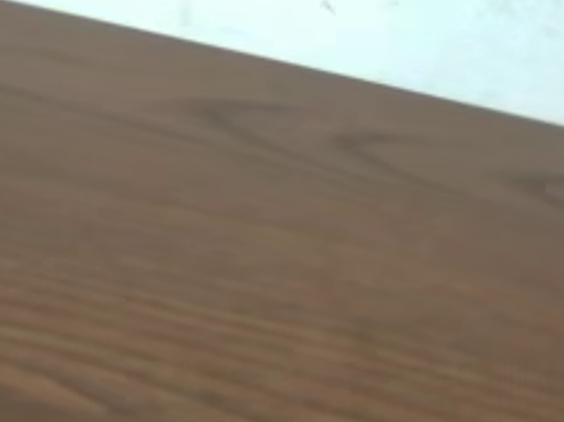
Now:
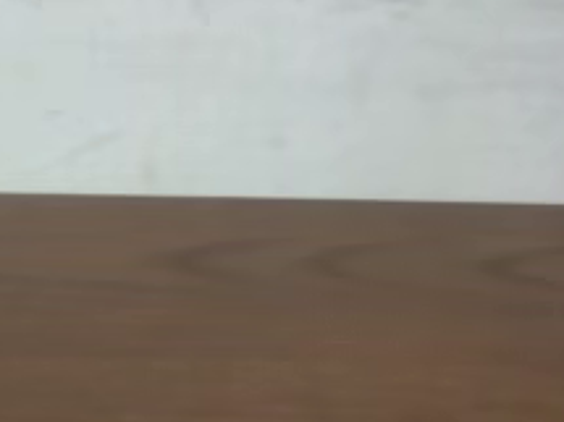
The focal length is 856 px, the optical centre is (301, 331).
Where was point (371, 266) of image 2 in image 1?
[403, 157]
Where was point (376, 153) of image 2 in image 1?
[428, 41]
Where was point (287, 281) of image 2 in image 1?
[314, 156]
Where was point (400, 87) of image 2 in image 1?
out of view
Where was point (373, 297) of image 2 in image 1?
[401, 190]
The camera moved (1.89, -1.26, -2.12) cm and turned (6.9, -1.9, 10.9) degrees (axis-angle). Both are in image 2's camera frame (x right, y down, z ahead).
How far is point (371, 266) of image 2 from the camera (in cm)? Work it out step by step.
Match in image 1: (403, 157)
Lens distortion: small
With the camera's turn undone = (403, 157) rotated by (-6.9, 1.9, -10.9) degrees = (405, 243)
Shift in x = 405 - 371 = 34 px
Pixels from centre = 405 - 301 = 104 px
Depth = (focal length * move right - pixels from centre * move ahead) / shift = (856 * 1.89 - 104 * (-2.12)) / 34 = (1617.84 - (-220.48)) / 34 = 1838.32 / 34 = 54.1 cm
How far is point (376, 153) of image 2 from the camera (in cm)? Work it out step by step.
Match in image 1: (428, 41)
Lens distortion: small
With the camera's turn undone = (428, 41) rotated by (-6.9, 1.9, -10.9) degrees = (406, 130)
Shift in x = 406 - 376 = 30 px
Pixels from centre = 406 - 301 = 105 px
Depth = (focal length * move right - pixels from centre * move ahead) / shift = (856 * 1.89 - 105 * (-2.12)) / 30 = (1617.84 - (-222.6)) / 30 = 1840.44 / 30 = 61.3 cm
